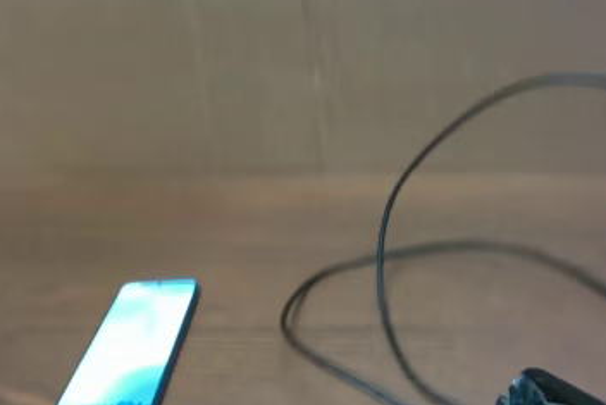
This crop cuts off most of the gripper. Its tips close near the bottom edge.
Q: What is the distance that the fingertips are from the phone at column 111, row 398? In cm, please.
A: 32.7 cm.
